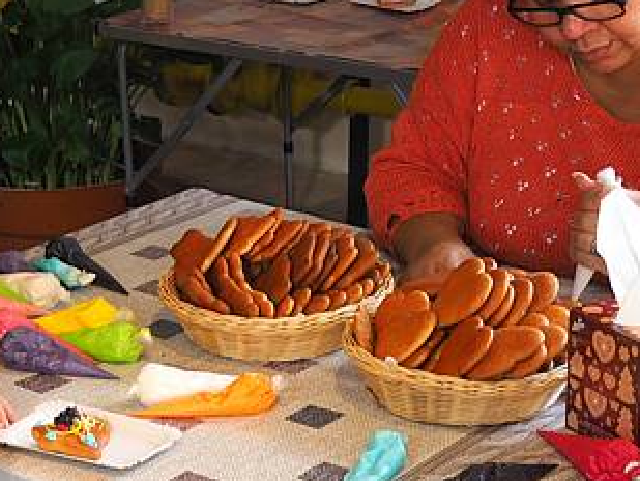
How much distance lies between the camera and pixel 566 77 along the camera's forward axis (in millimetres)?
2373

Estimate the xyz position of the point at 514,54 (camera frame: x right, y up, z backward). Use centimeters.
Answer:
(27, 25, -242)

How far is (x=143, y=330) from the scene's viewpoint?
2.11 m

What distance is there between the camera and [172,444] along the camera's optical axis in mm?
1834

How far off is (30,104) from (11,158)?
139 mm

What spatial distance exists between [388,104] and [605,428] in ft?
8.65

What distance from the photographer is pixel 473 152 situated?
8.12 ft

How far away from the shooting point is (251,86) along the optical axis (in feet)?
15.0

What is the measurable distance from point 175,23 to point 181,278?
1.86 meters

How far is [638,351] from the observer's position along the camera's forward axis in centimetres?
172

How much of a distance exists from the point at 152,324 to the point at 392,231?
43 centimetres

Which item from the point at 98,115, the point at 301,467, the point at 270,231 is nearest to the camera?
the point at 301,467

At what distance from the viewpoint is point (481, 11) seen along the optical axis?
2.49 metres

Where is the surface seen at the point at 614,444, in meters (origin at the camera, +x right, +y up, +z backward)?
(0.29, -0.20, -1.74)

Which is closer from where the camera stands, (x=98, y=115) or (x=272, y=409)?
(x=272, y=409)

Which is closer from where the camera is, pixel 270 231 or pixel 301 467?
pixel 301 467

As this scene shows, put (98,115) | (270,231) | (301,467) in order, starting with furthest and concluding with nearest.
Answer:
(98,115) → (270,231) → (301,467)

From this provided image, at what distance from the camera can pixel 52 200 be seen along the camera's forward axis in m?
4.37

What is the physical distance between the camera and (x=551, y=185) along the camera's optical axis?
238 centimetres

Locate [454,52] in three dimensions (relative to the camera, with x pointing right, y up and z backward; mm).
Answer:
(190, 264, -2501)

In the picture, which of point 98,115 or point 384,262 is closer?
point 384,262

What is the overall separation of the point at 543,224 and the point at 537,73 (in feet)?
0.67

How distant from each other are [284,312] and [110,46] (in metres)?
2.51
